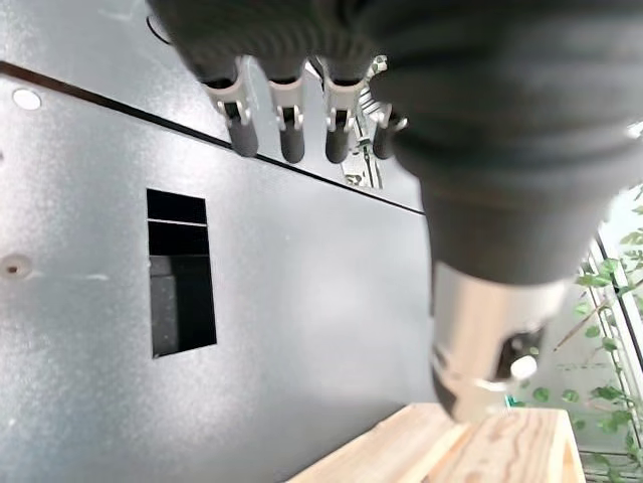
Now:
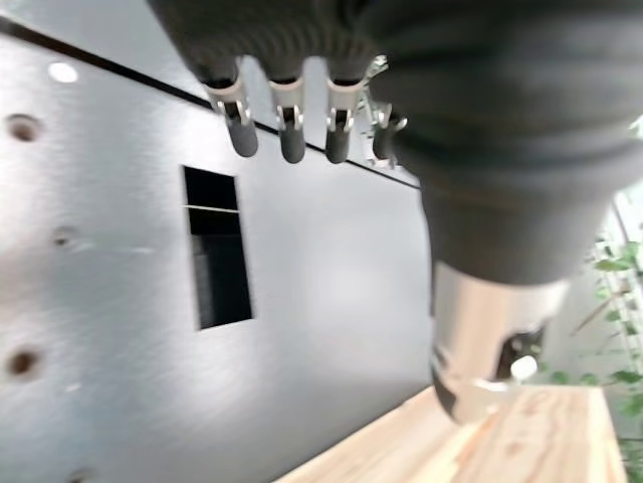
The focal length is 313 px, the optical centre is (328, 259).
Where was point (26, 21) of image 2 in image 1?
out of view
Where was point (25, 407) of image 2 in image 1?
out of view
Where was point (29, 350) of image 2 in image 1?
out of view
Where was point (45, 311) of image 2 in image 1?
out of view
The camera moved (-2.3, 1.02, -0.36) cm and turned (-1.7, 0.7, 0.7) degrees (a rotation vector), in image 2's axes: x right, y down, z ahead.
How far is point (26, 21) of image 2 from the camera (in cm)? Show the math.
Match in image 1: out of view, so can't triangulate
Depth by eye: about 14.3 cm
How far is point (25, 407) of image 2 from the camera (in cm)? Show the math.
Match in image 1: out of view, so can't triangulate
Depth by eye: about 11.8 cm
